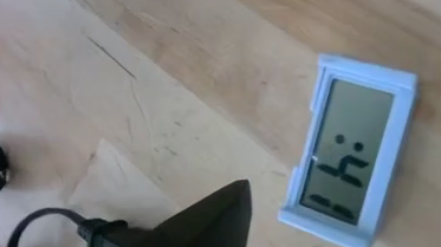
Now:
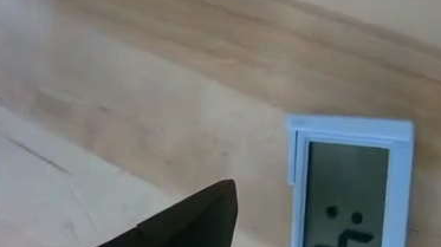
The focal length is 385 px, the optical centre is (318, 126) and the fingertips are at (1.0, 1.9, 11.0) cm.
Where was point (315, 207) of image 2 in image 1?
[327, 132]
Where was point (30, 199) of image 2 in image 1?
[100, 94]
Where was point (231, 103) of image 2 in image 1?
[277, 41]
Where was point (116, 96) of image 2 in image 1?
[186, 21]
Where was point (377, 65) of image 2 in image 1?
[400, 29]
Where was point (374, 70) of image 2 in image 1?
[397, 33]
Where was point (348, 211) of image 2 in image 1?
[352, 140]
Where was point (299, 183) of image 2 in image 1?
[318, 111]
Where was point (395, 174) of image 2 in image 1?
[395, 115]
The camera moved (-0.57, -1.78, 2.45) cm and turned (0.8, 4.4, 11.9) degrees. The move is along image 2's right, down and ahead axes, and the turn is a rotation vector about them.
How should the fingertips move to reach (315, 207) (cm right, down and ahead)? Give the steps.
Same point in image 1: (327, 132)
Lens distortion: small
Without the rotation = (327, 132) rotated by (-0.8, -4.4, -11.9) degrees = (299, 138)
Shift in y = 138 - 207 = -69 px
Pixels from centre = 138 - 126 = 12 px
Depth = (focal length · move down - pixels from centre · move ahead) / shift = (385 · (-1.78) - 12 · 2.45) / (-69) = (-685.3 - 29.4) / (-69) = -714.7 / (-69) = 10.4 cm
Right of the camera = (x - centre x) · depth / focal length = (315 - 318) · 10.4 / 385 = -0.1 cm
Down from the camera = (y - centre y) · depth / focal length = (207 - 126) · 10.4 / 385 = 2.2 cm
Offset = (right, down, depth) - fingertips = (-0.1, 2.2, 10.4) - (1.0, 1.9, 11.0) = (-1.1, 0.3, -0.6) cm
Between the fingers? yes
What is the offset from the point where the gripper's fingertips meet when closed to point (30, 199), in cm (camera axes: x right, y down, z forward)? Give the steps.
Same point in image 1: (100, 94)
Lens distortion: small
Without the rotation = (100, 94) rotated by (-0.8, -4.4, -11.9) degrees = (58, 149)
Shift in y = 149 - 199 = -50 px
Pixels from centre = 149 - 126 = 23 px
Depth = (focal length · move down - pixels from centre · move ahead) / shift = (385 · (-1.78) - 23 · 2.45) / (-50) = (-685.3 - 56.35) / (-50) = -741.65 / (-50) = 14.8 cm
Right of the camera = (x - centre x) · depth / focal length = (30 - 318) · 14.8 / 385 = -11.1 cm
Down from the camera = (y - centre y) · depth / focal length = (199 - 126) · 14.8 / 385 = 2.8 cm
Offset = (right, down, depth) - fingertips = (-11.1, 2.8, 14.8) - (1.0, 1.9, 11.0) = (-12.1, 0.9, 3.8) cm
Between the fingers? no
